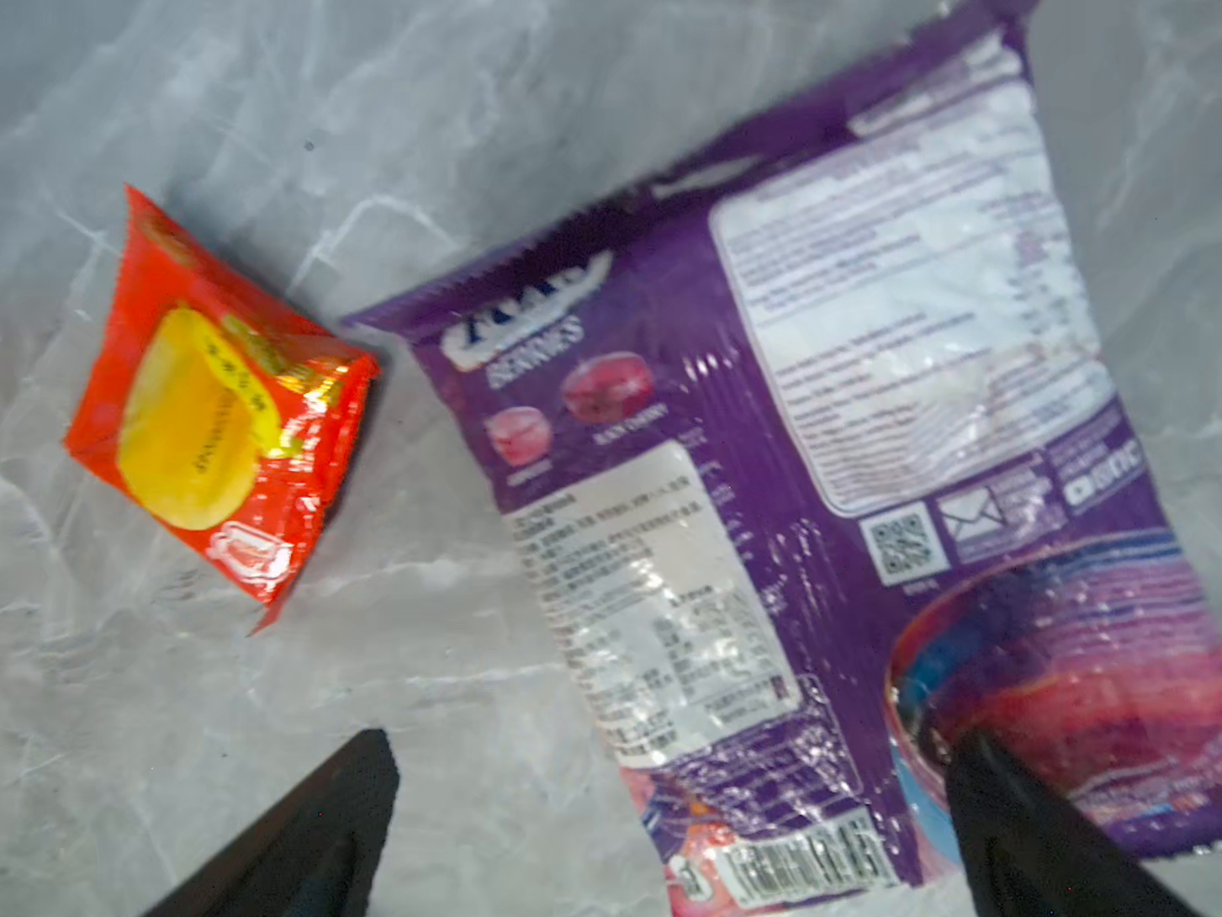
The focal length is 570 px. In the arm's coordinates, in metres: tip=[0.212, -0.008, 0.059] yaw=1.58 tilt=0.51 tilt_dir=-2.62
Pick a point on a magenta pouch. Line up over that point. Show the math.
Magenta pouch: pixel (774, 385)
Spot straight below the gripper: (700, 705)
Offset right in the picture ≈ 0.016 m
Offset up in the picture ≈ 0.060 m
Picture right, in the arm's axes = (cos(yaw), sin(yaw)) = (cos(1.58), sin(1.58)) = (-0.009, 1.000)
Picture up, in the arm's axes = (-sin(yaw), cos(yaw)) = (-1.000, -0.009)
Move = offset right · picture right + offset up · picture up = 0.016 · (-0.009, 1.000) + 0.060 · (-1.000, -0.009) = (-0.060, 0.015) m
Target = tip + move = (0.212, -0.008) + (-0.060, 0.015) = (0.152, 0.007) m
Length of the move = √((-0.060)² + 0.015²) = 0.062 m
Already lined up (within 0.02 m)? 0.062 ≥ 0.02, so no
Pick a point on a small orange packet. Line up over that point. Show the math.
Small orange packet: pixel (225, 400)
Spot straight below the gripper: (700, 705)
Offset right in the picture ≈ -0.141 m
Offset up in the picture ≈ 0.059 m
Picture right, in the arm's axes = (cos(yaw), sin(yaw)) = (cos(1.58), sin(1.58)) = (-0.009, 1.000)
Picture up, in the arm's axes = (-sin(yaw), cos(yaw)) = (-1.000, -0.009)
Move = offset right · picture right + offset up · picture up = -0.141 · (-0.009, 1.000) + 0.059 · (-1.000, -0.009) = (-0.058, -0.142) m
Target = tip + move = (0.212, -0.008) + (-0.058, -0.142) = (0.154, -0.150) m
Length of the move = √((-0.058)² + (-0.142)²) = 0.153 m
Already lined up (within 0.02 m)? 0.153 ≥ 0.02, so no
